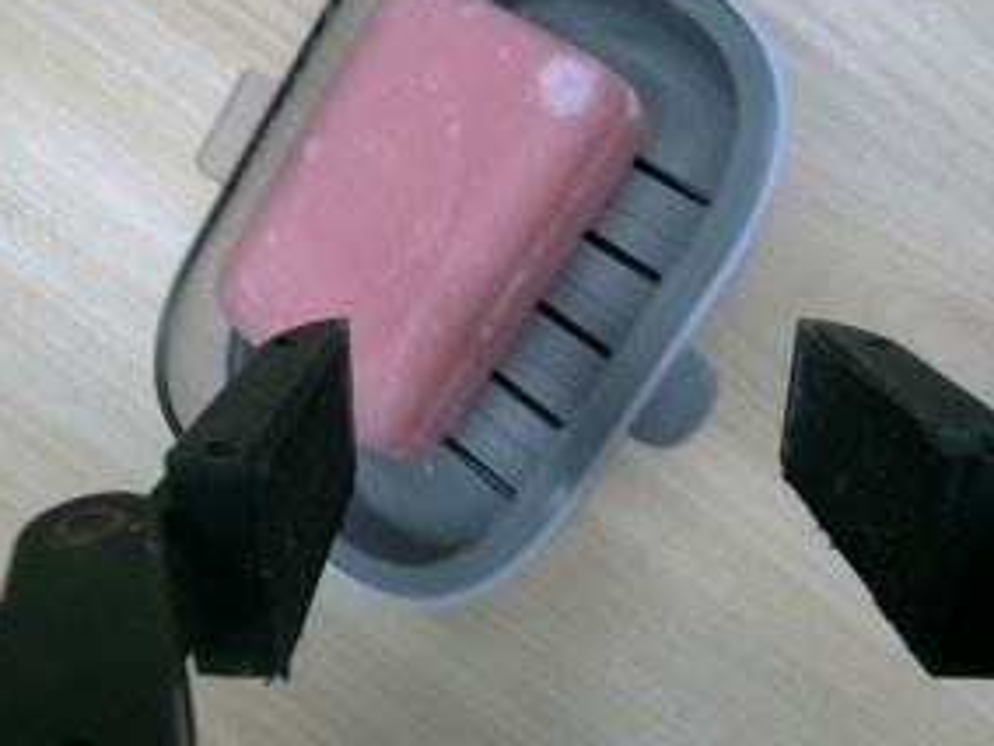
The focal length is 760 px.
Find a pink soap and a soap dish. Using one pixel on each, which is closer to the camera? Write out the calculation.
Pink soap: pixel (467, 141), depth ≈ 13.3 cm
Soap dish: pixel (645, 257), depth ≈ 15.4 cm
Comparison: 13.3 < 15.4
Closer: pink soap
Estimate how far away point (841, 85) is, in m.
0.183
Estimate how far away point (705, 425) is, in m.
0.194
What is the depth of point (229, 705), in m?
0.210
